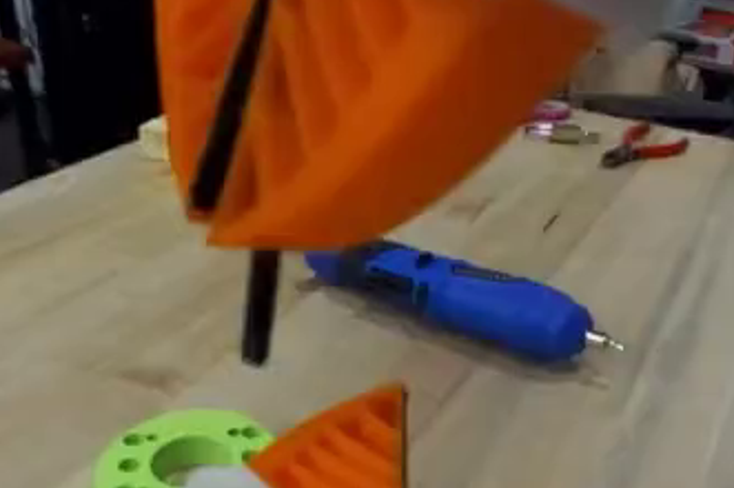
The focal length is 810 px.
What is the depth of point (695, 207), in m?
0.74
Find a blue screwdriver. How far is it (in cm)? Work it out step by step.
Position in the image: (506, 311)
Edges: (454, 329), (477, 266)
Span in pixels = sqrt((477 - 454)^2 + (329 - 266)^2) = 67 px
Real span ≈ 4.3 cm
Distance = focal length * real span / span in pixels = 810 * 4.3 / 67 = 52.0 cm
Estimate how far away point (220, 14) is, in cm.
11.3
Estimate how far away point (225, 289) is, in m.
0.57
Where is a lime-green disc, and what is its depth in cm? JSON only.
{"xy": [191, 438], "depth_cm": 40.6}
